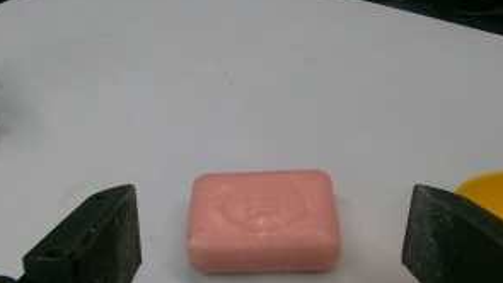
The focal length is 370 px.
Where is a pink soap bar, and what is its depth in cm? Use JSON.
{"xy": [263, 225], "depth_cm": 18.3}
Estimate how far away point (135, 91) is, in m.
0.31
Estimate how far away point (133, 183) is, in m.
0.24
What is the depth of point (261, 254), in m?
0.18
